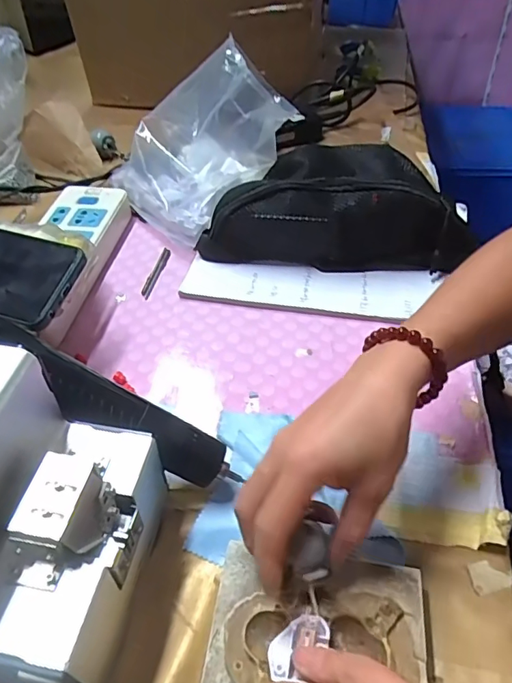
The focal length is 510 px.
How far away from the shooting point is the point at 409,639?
0.273 meters

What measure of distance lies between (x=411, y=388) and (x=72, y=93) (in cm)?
108.3

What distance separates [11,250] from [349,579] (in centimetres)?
36.1

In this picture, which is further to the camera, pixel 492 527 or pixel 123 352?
pixel 123 352

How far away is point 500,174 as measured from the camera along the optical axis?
1.574 m

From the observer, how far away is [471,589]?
0.310m

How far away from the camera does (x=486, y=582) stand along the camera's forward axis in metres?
0.312

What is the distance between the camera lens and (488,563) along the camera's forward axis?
0.319 metres

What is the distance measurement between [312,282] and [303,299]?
0.027 m

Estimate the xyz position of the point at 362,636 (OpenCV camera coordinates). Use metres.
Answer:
(0.058, 0.160, 0.274)

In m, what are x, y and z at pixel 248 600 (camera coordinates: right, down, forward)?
(-0.004, 0.146, 0.285)

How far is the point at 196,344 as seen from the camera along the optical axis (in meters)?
0.465

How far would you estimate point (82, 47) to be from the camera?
0.917 metres

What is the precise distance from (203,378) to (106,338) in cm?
10.9

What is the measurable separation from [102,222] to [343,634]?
46.3cm

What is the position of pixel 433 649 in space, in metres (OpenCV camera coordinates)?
(0.102, 0.177, 0.290)

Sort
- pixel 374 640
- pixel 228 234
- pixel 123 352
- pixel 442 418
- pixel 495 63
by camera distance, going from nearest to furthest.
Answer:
pixel 374 640 → pixel 442 418 → pixel 123 352 → pixel 228 234 → pixel 495 63

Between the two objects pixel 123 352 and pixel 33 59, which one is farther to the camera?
pixel 33 59

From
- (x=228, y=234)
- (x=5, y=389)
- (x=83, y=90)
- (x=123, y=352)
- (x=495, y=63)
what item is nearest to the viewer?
(x=5, y=389)

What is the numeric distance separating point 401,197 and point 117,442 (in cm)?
35.2

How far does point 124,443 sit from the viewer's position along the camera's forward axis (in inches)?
11.90

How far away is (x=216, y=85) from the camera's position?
62.1 cm

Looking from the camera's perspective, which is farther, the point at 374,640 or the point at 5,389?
the point at 374,640
